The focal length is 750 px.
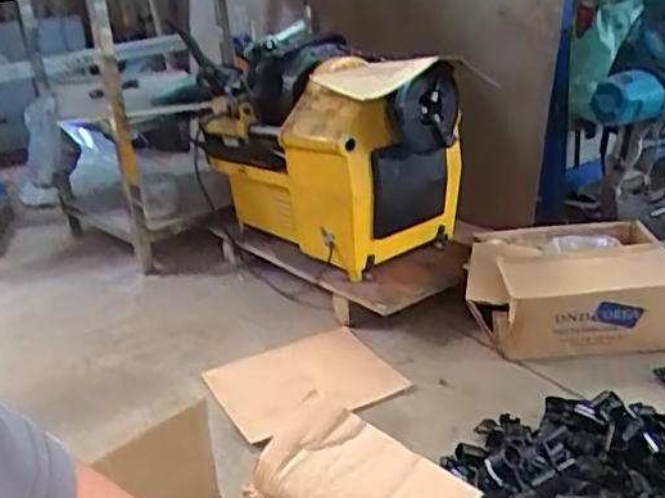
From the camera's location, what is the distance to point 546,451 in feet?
3.330

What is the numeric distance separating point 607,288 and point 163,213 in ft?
3.789

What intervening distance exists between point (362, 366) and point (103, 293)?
2.654 ft

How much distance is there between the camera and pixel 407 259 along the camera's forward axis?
5.447 ft

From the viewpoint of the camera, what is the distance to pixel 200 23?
2675mm

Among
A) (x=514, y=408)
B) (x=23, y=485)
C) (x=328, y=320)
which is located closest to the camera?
(x=23, y=485)

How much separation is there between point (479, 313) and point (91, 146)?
1727 millimetres

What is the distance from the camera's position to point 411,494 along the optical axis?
79.0cm

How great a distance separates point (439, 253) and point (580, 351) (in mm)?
424

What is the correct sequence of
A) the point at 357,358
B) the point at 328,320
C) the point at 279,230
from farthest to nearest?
the point at 279,230
the point at 328,320
the point at 357,358

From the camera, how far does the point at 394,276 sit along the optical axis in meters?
1.561

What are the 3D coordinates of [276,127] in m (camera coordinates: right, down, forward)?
(-0.124, -0.270, 1.664)

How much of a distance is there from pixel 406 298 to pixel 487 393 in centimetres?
26.8

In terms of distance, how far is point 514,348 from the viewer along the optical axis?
133.7 cm

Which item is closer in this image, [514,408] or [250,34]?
[514,408]

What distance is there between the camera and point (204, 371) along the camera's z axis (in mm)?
1427

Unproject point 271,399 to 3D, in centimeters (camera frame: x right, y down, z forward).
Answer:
(-10.6, 26.2, 129.5)

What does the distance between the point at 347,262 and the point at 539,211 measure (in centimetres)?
86.5

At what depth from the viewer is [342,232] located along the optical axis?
153.5cm

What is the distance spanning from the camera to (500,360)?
1.350m

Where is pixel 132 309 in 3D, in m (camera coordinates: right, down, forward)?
(-0.479, 0.146, 1.792)

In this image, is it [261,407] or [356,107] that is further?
[356,107]

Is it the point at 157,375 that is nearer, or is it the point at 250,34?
the point at 157,375
